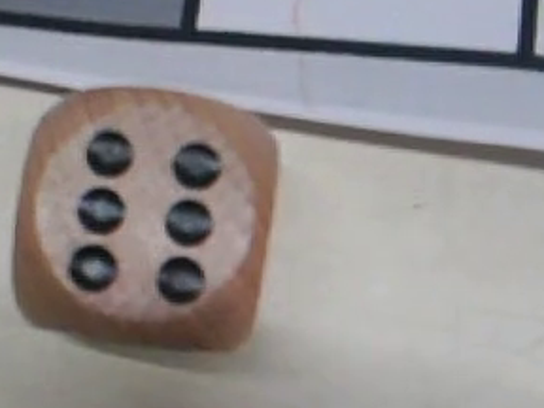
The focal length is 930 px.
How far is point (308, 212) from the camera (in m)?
0.132
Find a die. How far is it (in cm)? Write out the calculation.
Pixel: (150, 184)
Opposite edges: (129, 343), (159, 89)
Apparent size = √((159 − 129)² + (343 − 89)²) = 256 px
True size ≈ 3.0 cm
Distance from the camera = focal length × true size ÷ apparent size = 930 × 3.0 ÷ 256 = 10.9 cm
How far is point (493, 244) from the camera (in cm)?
13.2
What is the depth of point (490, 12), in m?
0.133
